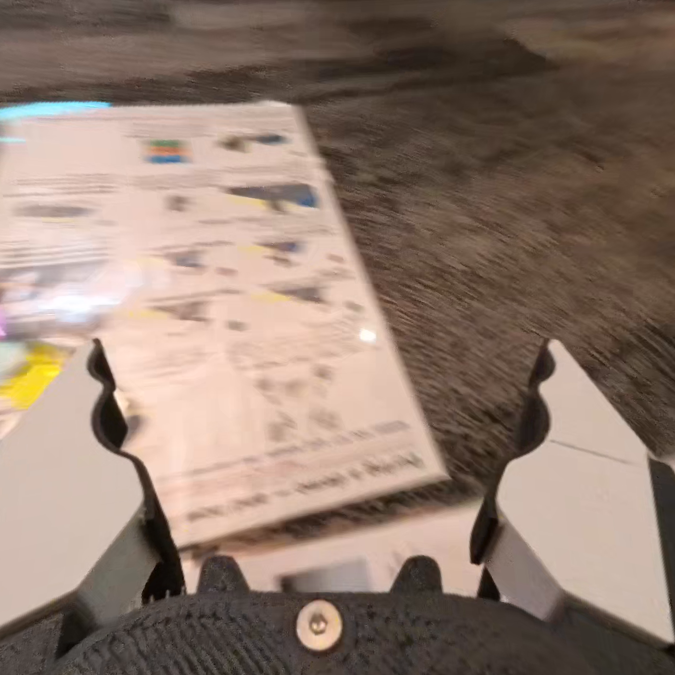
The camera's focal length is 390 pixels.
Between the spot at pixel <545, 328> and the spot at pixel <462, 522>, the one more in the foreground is the spot at pixel <462, 522>.
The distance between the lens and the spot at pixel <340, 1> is 0.668 m.
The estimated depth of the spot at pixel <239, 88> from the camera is 0.461 m.
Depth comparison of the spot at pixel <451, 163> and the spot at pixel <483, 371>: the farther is the spot at pixel <451, 163>.
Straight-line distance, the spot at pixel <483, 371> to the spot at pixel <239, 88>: 0.422 m.
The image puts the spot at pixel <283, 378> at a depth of 0.250 m.
